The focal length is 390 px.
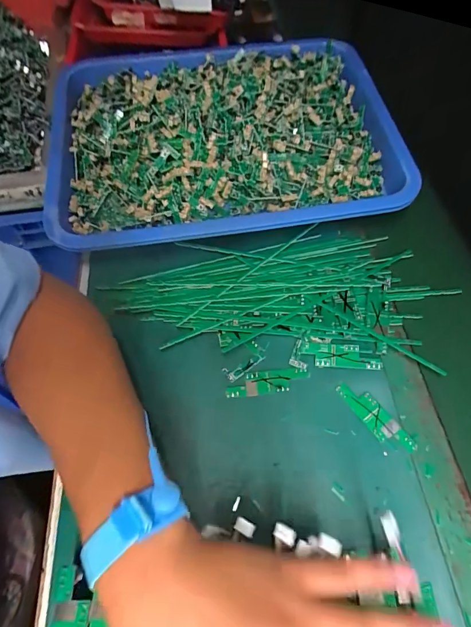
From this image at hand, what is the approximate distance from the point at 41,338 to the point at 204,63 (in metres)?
0.450

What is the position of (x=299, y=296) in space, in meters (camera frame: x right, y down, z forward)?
(0.069, -0.019, 0.417)

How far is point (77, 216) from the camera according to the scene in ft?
1.475

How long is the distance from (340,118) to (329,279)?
0.831ft

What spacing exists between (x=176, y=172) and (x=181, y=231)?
0.267 feet

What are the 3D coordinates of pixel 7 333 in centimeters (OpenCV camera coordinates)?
(-17.4, 1.5, 29.4)

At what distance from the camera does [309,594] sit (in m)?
0.219

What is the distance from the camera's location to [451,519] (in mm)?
316

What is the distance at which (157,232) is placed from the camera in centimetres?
42.1

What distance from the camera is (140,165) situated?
1.493ft

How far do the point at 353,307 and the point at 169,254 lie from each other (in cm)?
22.1

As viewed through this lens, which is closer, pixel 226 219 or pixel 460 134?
pixel 226 219

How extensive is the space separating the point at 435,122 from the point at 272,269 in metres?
0.332

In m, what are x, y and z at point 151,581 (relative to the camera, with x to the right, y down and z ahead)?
(-0.044, 0.140, 0.201)

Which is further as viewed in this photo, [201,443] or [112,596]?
[201,443]

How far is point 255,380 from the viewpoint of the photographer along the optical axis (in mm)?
381

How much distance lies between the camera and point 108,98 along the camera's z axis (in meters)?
0.526

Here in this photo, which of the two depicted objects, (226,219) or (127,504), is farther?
(226,219)

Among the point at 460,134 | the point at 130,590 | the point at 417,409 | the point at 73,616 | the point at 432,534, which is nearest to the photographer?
the point at 130,590

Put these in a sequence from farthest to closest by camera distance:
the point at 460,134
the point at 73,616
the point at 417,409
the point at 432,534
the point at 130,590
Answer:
1. the point at 460,134
2. the point at 417,409
3. the point at 432,534
4. the point at 73,616
5. the point at 130,590

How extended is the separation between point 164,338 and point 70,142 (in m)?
0.299

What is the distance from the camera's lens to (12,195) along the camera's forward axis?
0.481m

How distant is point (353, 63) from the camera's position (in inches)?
21.25
